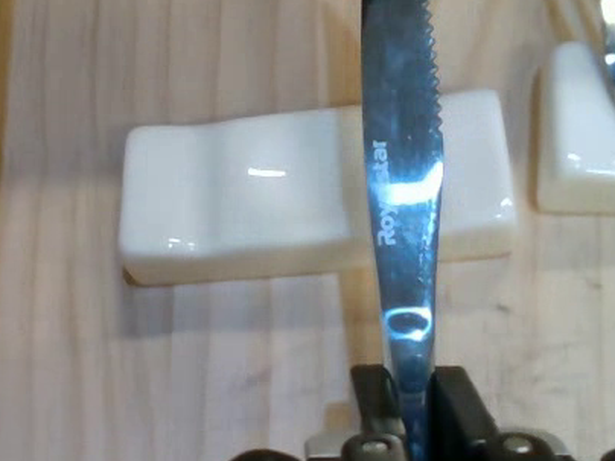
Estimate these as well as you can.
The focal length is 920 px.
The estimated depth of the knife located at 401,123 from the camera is 0.18 metres.
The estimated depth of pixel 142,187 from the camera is 0.25 metres.
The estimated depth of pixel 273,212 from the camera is 0.24 metres.
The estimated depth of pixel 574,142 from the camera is 0.24 metres.
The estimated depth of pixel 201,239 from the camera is 0.24 metres.
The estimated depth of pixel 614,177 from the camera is 0.24 metres.
